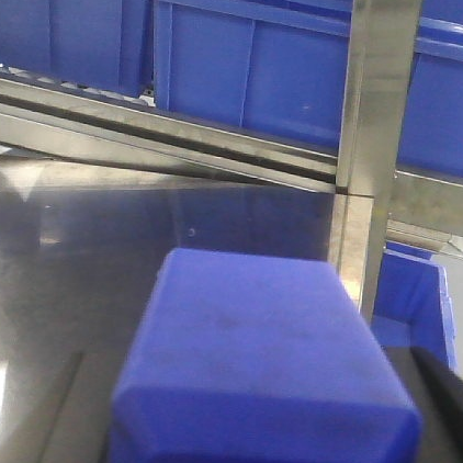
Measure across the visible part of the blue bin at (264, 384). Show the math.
Physical span ≈ 4.0 cm
Opposite edges: (116, 384), (401, 384)
Span in pixels = 401 − 116 = 285 px
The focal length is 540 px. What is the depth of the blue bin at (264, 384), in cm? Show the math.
Distance from the camera = focal length × physical span ÷ span in pixels = 540 × 4.0 ÷ 285 = 7.6 cm
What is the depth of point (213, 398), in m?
0.073
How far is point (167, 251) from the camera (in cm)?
52.9
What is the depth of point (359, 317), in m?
0.098
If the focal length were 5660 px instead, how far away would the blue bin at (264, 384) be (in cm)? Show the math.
Distance from the camera = focal length × physical span ÷ span in pixels = 5660 × 4.0 ÷ 285 = 79.4 cm
